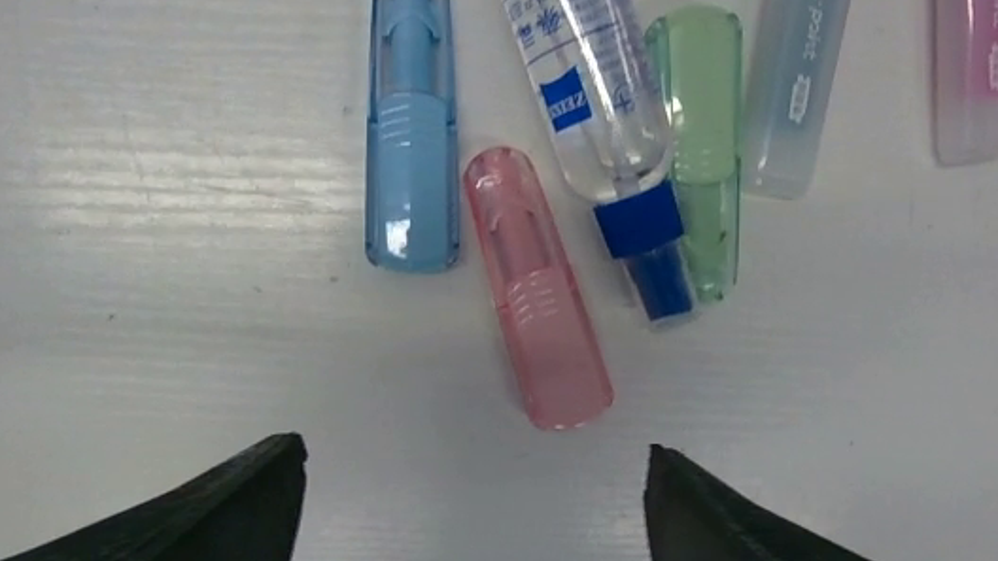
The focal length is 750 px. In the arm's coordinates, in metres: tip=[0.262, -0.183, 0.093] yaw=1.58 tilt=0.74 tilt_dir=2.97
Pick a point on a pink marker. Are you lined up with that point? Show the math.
Pink marker: at (550, 340)
Spot straight below the gripper: (436, 388)
Gap right in the picture ≈ 0.033 m
Gap up in the picture ≈ 0.017 m
Picture right, in the arm's axes = (cos(yaw), sin(yaw)) = (cos(1.58), sin(1.58)) = (-0.009, 1.000)
Picture up, in the arm's axes = (-sin(yaw), cos(yaw)) = (-1.000, -0.009)
Move = gap right × picture right + gap up × picture up = 0.033 × (-0.009, 1.000) + 0.017 × (-1.000, -0.009) = (-0.017, 0.033) m
Goal = tip + move = (0.262, -0.183) + (-0.017, 0.033) = (0.245, -0.150) m
Distance to move = √((-0.017)² + 0.033²) = 0.037 m
Lined up (within 0.02 m)? 0.037 ≥ 0.02, so no
